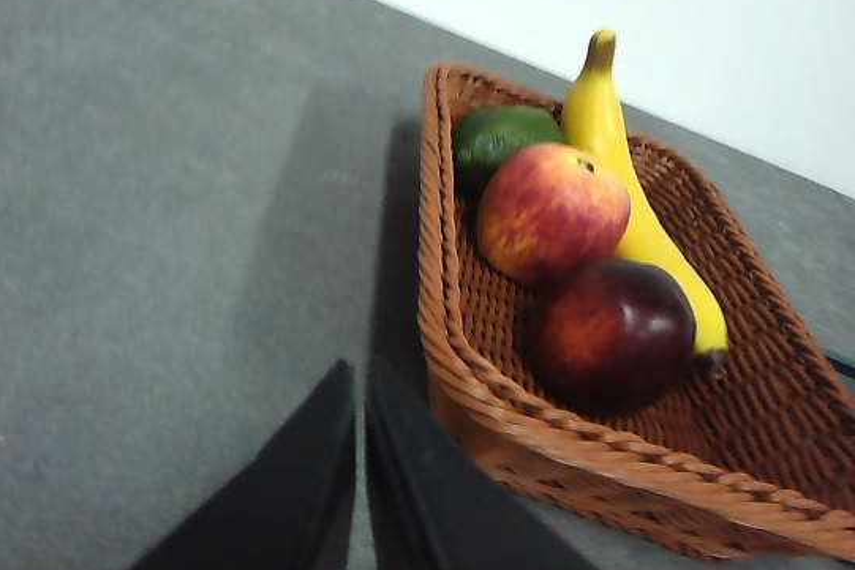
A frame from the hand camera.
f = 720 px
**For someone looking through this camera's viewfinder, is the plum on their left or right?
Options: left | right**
right

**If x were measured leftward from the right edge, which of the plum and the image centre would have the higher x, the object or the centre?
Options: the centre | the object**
the centre

